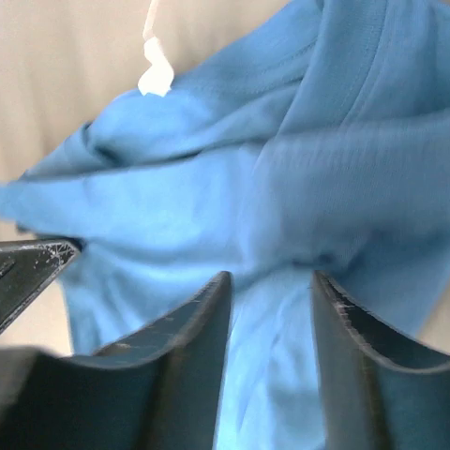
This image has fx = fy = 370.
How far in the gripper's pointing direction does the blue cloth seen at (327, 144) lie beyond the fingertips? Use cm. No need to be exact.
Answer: 2 centimeters forward.
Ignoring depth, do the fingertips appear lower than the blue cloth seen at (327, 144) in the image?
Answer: Yes.
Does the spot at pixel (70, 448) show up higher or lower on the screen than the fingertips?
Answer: In the picture, the spot at pixel (70, 448) appears lower than the fingertips.
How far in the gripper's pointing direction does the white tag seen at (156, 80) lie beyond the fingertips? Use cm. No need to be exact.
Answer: 7 centimeters forward.
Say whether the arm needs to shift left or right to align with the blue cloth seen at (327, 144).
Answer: The blue cloth seen at (327, 144)? right.
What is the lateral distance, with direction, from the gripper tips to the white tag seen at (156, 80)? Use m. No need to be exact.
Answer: From here, 0.05 meters left.
